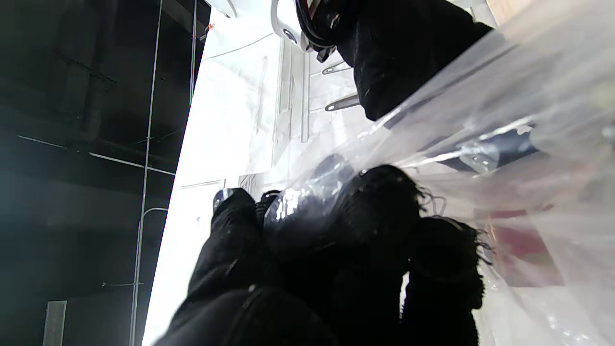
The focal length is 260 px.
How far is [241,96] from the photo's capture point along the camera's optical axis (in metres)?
0.777

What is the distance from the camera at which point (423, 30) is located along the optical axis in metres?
0.149

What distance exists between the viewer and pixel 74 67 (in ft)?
5.428

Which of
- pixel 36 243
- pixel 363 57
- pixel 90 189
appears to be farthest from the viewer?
pixel 90 189

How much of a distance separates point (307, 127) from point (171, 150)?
1776mm

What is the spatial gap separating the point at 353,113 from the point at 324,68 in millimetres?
168

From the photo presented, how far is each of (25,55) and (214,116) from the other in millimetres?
1576

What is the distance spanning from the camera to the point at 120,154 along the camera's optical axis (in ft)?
5.914

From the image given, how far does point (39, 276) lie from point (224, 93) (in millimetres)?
1575

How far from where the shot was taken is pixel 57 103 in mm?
1564

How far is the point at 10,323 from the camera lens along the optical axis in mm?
1301

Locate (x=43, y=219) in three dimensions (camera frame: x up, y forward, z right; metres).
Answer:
(-0.223, 1.458, -1.484)

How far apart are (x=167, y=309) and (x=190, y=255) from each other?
0.445 feet

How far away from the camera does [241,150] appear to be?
2.347 feet

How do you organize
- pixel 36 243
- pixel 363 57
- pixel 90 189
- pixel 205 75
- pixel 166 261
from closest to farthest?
pixel 363 57 < pixel 166 261 < pixel 205 75 < pixel 36 243 < pixel 90 189

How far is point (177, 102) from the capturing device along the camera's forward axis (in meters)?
2.151

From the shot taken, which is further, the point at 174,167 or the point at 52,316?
the point at 174,167

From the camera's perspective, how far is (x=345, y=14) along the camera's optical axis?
0.160 m

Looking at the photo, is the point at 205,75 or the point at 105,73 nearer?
the point at 205,75

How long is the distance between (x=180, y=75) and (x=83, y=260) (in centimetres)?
153.8

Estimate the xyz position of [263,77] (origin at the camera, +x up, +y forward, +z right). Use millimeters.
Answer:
(298, 765, -126)

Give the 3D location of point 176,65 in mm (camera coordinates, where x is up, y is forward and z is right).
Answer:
(958, 2191, -1093)

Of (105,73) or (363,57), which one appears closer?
(363,57)
